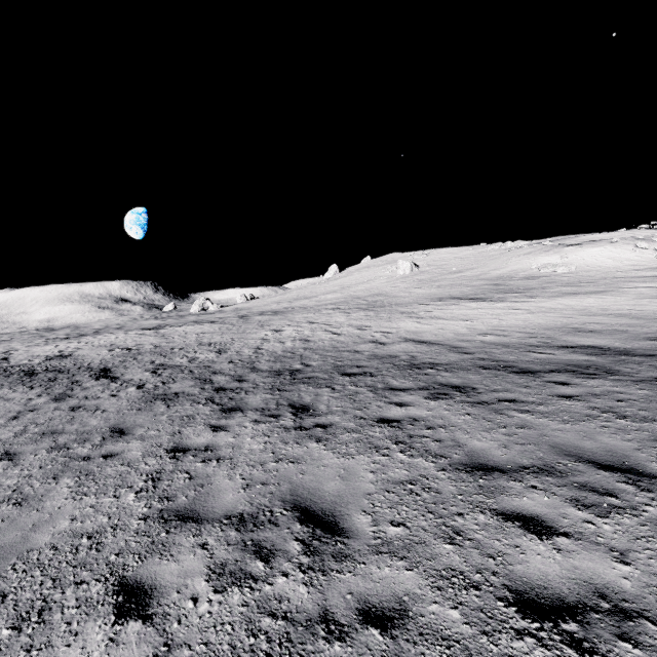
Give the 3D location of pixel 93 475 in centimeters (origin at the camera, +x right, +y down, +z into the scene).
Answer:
(-395, 248, 554)

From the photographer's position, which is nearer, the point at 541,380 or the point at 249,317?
the point at 541,380

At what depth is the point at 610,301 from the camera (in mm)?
19781

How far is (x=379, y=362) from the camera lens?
474 inches

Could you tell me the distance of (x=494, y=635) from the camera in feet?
8.24

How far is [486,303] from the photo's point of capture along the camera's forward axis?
23953 millimetres

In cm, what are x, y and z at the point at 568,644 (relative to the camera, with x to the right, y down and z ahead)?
(176, 232, 241)

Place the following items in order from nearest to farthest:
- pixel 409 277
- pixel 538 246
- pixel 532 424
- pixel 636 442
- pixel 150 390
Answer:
pixel 636 442 → pixel 532 424 → pixel 150 390 → pixel 538 246 → pixel 409 277

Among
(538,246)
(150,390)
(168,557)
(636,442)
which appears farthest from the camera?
(538,246)

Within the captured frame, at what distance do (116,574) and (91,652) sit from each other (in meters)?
0.82

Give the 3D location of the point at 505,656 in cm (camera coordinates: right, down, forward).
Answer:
(128, 237, 237)

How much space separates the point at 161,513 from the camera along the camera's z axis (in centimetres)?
436

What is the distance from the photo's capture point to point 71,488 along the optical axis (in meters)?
5.20

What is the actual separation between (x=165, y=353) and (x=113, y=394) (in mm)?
8408

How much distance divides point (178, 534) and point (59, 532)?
163 centimetres

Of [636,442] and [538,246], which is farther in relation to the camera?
[538,246]

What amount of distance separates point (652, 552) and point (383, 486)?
2719 mm

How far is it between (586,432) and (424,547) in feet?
13.2

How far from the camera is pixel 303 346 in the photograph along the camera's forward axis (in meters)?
16.9

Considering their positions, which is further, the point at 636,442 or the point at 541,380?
the point at 541,380

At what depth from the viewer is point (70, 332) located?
4888cm

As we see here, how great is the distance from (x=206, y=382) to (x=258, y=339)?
935 centimetres

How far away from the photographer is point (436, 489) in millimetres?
4371
